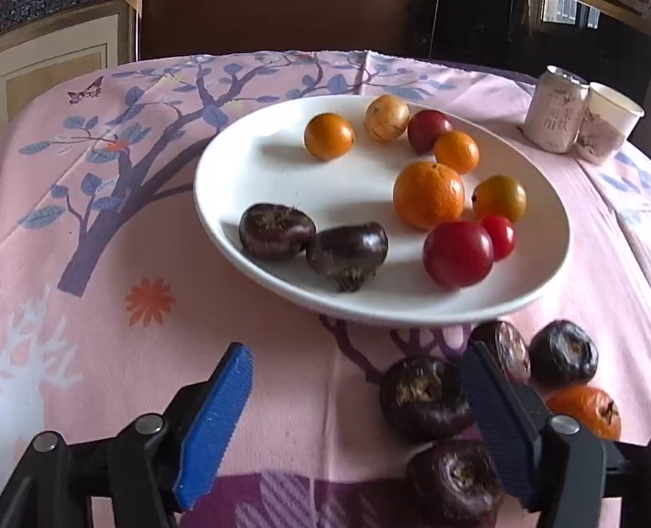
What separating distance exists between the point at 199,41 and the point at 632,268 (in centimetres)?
113.3

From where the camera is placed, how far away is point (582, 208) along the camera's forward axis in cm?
28.9

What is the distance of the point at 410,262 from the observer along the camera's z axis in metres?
0.223

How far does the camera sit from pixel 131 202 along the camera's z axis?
25.7cm

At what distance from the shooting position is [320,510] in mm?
132

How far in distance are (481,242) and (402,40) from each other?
1.038 meters

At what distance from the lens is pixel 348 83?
1.384 feet

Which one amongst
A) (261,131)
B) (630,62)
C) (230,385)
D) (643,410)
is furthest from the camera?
(630,62)

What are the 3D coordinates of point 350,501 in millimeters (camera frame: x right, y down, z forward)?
(9, 99, 136)

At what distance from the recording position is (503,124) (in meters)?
0.394

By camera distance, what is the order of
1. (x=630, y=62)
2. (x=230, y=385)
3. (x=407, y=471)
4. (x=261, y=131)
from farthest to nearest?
1. (x=630, y=62)
2. (x=261, y=131)
3. (x=407, y=471)
4. (x=230, y=385)

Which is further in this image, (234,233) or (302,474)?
(234,233)

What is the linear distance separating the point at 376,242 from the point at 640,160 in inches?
17.62

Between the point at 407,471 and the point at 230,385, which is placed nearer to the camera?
the point at 230,385

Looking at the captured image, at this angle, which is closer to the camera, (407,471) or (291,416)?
(407,471)

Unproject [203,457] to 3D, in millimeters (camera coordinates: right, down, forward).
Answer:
(-28, 44, 76)

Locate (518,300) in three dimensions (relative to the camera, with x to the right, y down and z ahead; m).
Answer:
(0.091, 0.018, 0.164)

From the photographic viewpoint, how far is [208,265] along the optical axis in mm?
220

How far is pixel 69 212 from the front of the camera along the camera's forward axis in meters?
0.245

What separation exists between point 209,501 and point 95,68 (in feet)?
3.820

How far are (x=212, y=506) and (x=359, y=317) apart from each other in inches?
4.08

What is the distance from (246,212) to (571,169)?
1.126 ft

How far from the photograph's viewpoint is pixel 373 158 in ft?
0.998
